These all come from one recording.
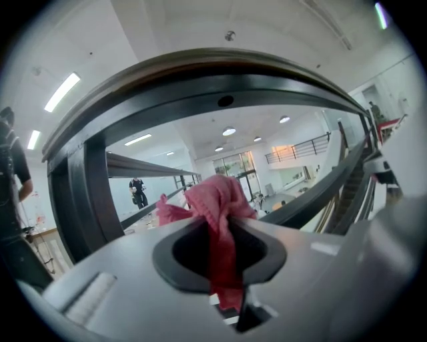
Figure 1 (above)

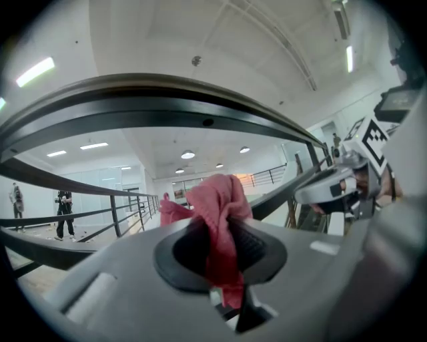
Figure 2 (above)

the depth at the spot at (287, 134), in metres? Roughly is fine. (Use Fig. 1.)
I'd say 5.1m.
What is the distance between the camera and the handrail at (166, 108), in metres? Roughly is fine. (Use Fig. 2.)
Maybe 0.1m.
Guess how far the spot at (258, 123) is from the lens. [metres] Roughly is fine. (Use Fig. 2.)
Close to 0.2m.
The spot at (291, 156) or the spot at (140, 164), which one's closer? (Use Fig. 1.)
The spot at (140, 164), it seems.
